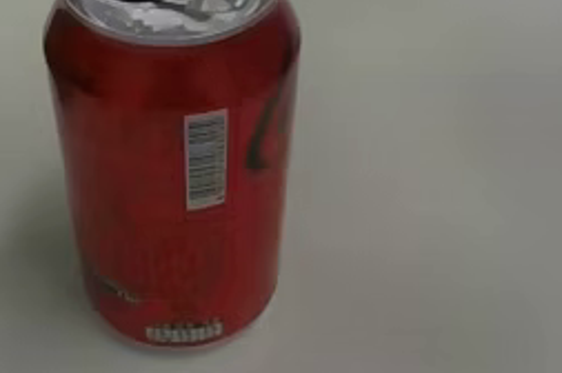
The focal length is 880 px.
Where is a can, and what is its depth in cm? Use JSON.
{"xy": [174, 83], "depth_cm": 20.4}
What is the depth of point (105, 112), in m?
0.21
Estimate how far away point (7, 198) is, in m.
0.33
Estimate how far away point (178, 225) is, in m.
0.24
